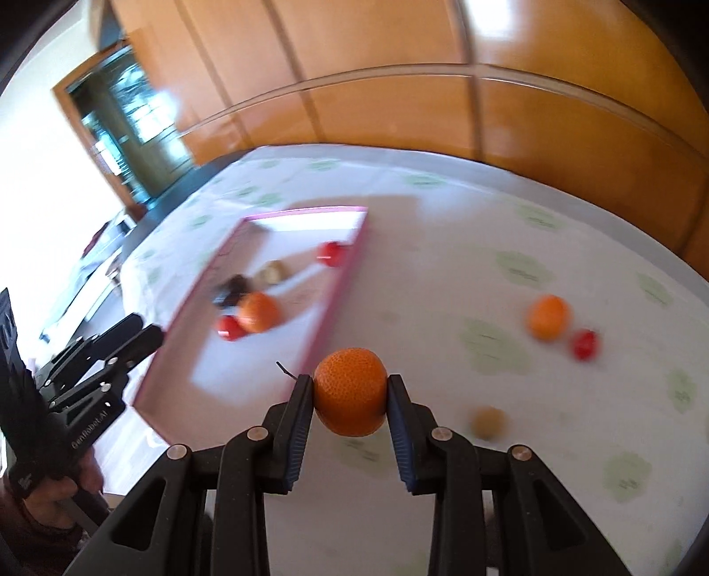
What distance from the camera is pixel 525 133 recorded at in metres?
0.271

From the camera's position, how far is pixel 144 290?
412 millimetres

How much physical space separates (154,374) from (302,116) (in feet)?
2.034

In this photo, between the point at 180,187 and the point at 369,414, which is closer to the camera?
the point at 369,414

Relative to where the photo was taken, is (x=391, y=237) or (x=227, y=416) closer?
(x=227, y=416)

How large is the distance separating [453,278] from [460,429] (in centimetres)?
14.1

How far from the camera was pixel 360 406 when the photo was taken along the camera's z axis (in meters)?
0.105

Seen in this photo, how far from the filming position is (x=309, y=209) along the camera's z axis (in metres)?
0.320

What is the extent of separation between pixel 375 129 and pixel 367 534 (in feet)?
1.968

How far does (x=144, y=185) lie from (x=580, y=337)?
479.7 cm

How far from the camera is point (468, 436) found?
16.8 centimetres

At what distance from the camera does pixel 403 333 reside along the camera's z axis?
0.230m

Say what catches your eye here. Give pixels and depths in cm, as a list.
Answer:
- bench [488,275]: 23.9 cm
- pink tray [341,284]: 25.5 cm

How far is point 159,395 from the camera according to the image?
0.252 metres

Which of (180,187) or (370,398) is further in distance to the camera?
(180,187)

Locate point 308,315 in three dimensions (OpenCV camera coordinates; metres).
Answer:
(-0.039, 0.005, 0.261)

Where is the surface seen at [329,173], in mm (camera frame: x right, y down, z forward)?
(-33, -235, 429)

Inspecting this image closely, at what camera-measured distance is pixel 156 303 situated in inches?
14.47
